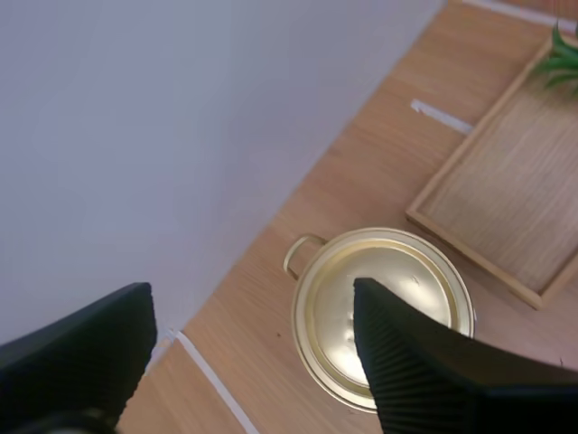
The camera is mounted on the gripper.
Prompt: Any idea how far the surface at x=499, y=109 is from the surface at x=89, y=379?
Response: 448 mm.

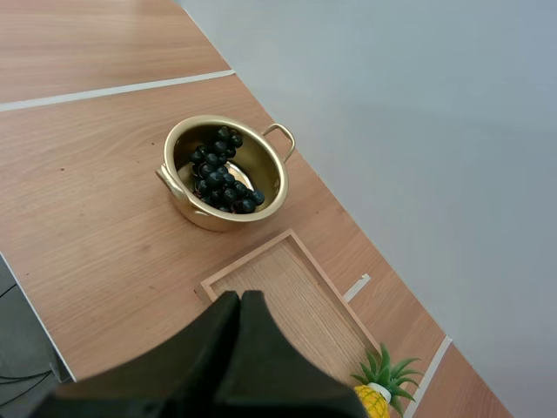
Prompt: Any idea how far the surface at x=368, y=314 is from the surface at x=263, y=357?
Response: 469 mm.

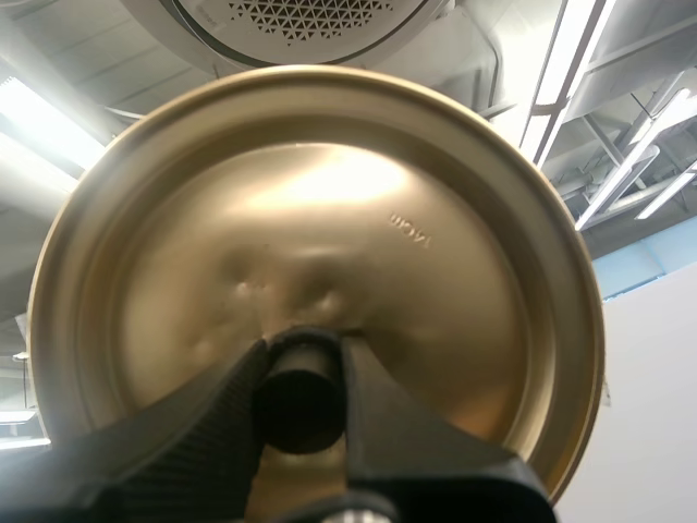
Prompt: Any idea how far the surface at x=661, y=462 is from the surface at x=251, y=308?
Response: 457 mm.

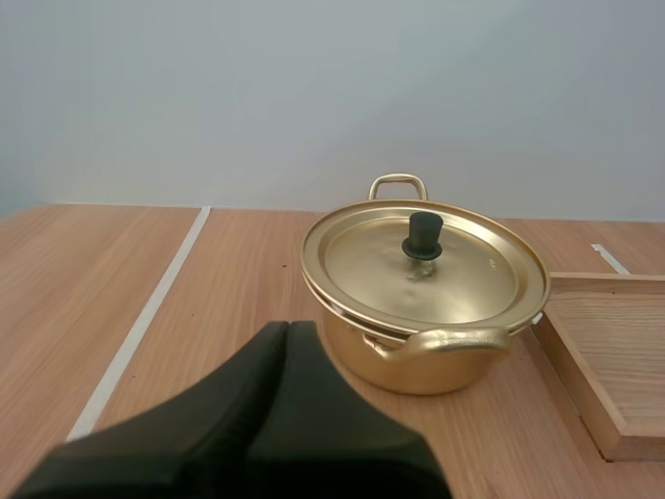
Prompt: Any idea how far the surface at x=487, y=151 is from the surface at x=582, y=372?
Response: 270 mm.

